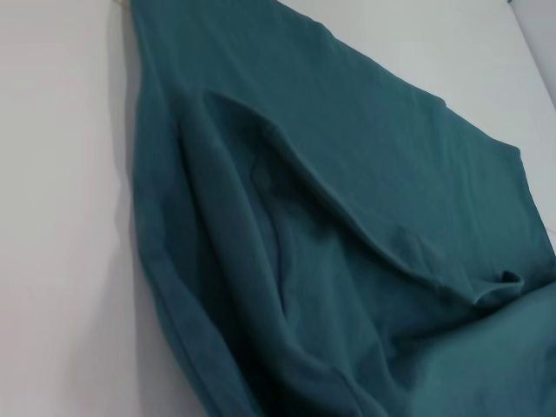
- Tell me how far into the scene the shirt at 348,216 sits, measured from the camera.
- 35.3 cm.
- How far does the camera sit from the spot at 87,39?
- 28.2 cm.
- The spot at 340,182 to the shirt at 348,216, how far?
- 3.4 cm.
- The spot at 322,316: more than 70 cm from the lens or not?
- No.
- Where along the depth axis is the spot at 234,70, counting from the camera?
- 34.8 cm.
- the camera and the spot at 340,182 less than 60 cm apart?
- Yes.
